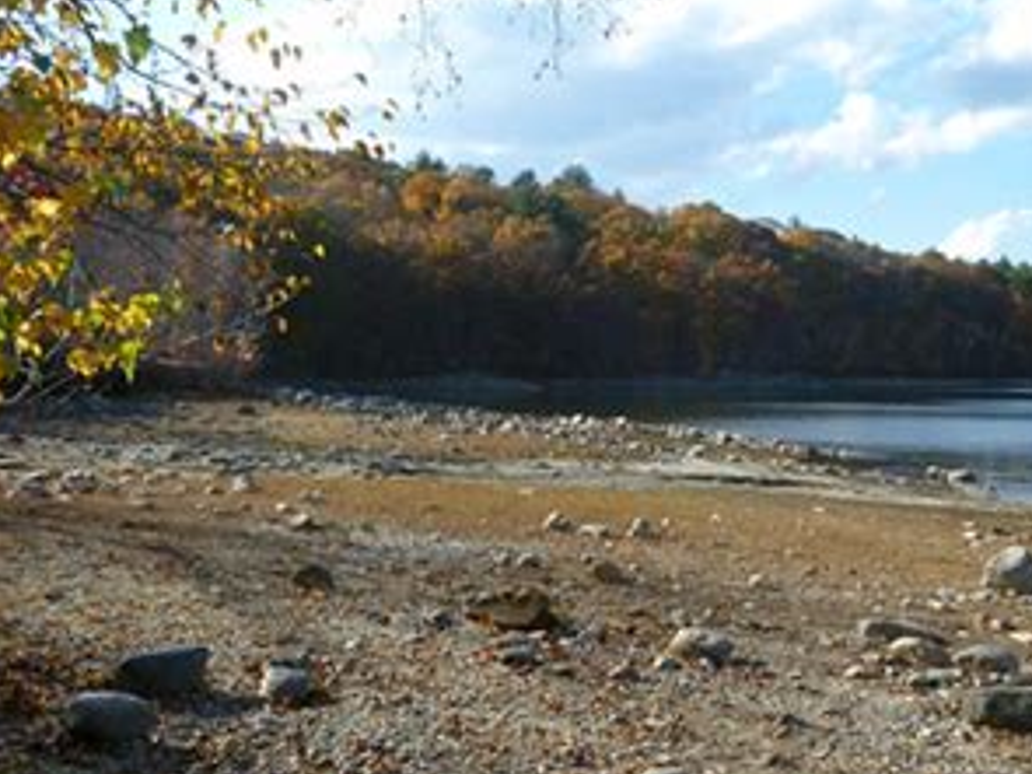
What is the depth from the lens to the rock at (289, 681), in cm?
868.4
